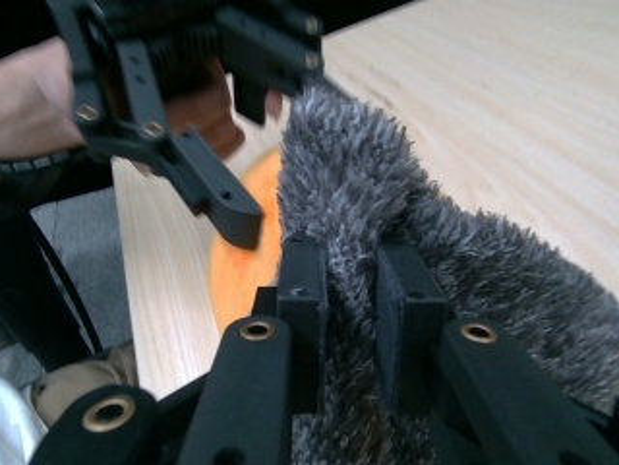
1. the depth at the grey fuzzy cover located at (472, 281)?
Approximately 97 millimetres.
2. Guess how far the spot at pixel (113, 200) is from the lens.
1598 millimetres from the camera.
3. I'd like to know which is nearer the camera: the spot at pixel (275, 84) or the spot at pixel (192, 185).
The spot at pixel (192, 185) is the nearer one.
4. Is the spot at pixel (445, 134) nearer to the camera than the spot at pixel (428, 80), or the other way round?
The spot at pixel (445, 134) is closest.
